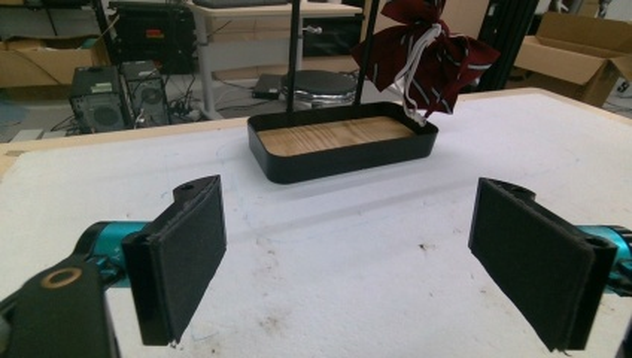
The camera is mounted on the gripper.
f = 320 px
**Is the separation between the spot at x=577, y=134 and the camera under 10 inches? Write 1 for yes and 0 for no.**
0

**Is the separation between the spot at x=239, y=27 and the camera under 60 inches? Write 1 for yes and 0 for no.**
0

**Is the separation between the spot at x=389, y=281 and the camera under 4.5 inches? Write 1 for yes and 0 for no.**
0

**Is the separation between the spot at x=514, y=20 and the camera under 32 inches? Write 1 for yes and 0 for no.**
0

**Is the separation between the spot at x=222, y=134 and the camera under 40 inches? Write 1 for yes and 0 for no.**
1

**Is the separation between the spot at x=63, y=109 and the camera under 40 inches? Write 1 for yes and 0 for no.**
0

